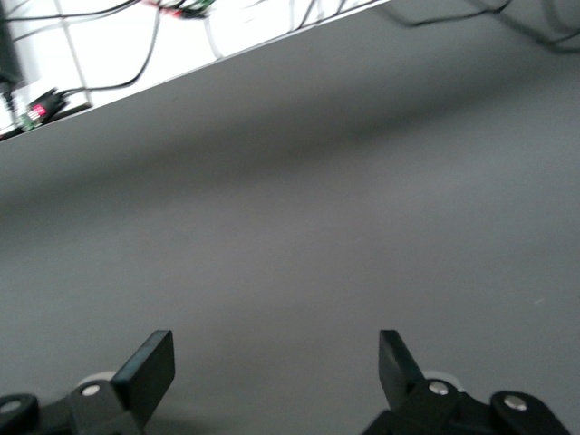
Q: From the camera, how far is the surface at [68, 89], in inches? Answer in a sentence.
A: The camera sees the surface at [68, 89] at a depth of 24.9 inches.
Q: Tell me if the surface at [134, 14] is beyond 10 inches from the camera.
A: Yes.
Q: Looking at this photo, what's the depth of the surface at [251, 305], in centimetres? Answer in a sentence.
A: The surface at [251, 305] appears at a camera distance of 57.3 centimetres.
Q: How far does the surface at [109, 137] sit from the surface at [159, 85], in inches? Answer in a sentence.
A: The direct distance between the surface at [159, 85] and the surface at [109, 137] works out to 4.8 inches.
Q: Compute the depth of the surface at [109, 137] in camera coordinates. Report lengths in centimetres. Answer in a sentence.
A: Seen from the camera, the surface at [109, 137] lies at a depth of 58.3 centimetres.
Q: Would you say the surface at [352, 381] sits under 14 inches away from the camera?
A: No.
